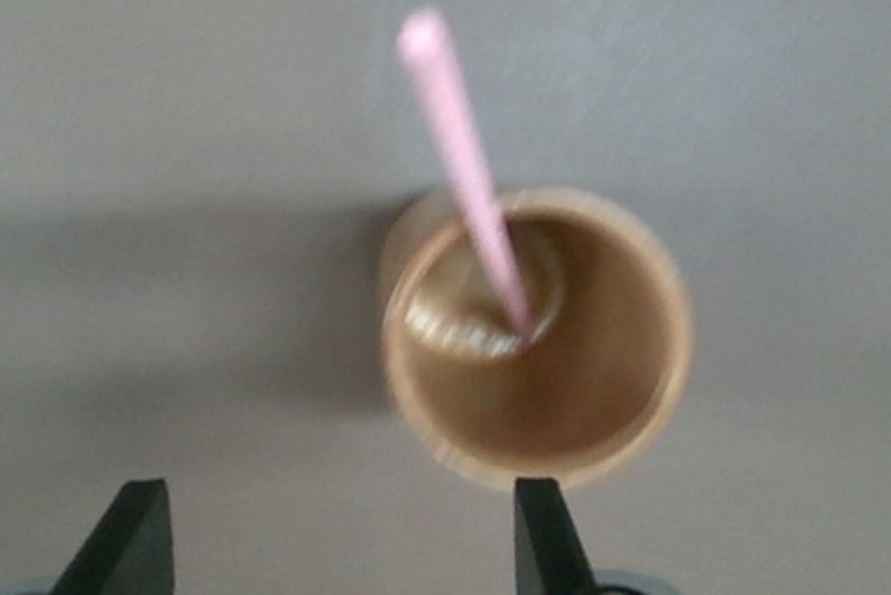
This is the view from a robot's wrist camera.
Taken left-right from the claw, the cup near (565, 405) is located 6.4 centimeters to the right.
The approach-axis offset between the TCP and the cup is 12.0 centimeters.
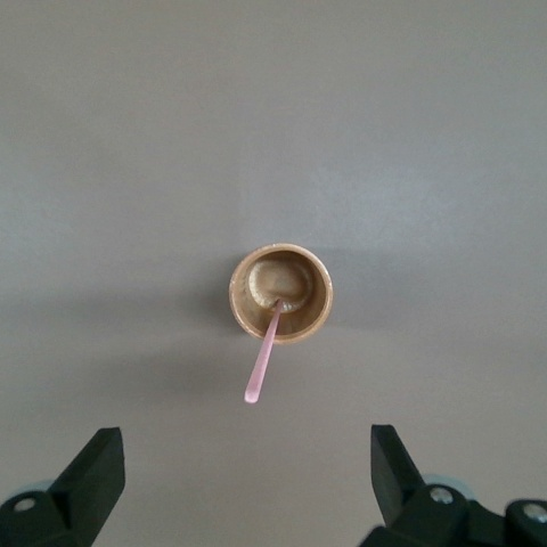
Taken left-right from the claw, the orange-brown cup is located 1.7 centimeters to the right.
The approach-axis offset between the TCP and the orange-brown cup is 29.4 centimeters.
